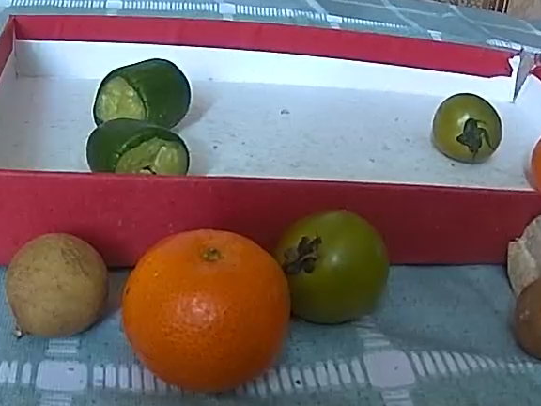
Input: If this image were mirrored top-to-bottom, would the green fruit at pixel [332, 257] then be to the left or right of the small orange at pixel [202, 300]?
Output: right
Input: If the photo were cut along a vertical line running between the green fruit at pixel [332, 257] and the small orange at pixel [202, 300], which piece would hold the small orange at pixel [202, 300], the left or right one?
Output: left
